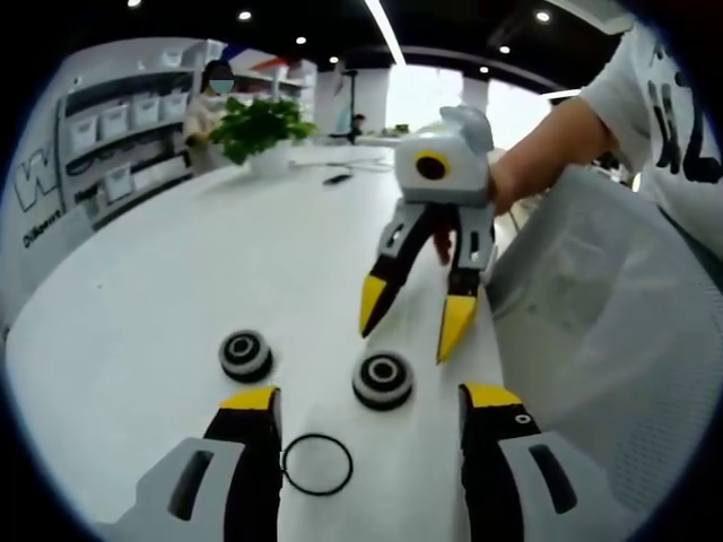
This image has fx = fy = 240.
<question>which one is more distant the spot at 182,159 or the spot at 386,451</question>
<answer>the spot at 182,159</answer>
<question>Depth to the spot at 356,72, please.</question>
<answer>151.7 cm</answer>
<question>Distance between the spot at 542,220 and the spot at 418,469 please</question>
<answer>27.1 cm</answer>
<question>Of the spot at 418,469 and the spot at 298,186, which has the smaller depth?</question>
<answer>the spot at 418,469</answer>
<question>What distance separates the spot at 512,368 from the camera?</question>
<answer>20.6 cm</answer>
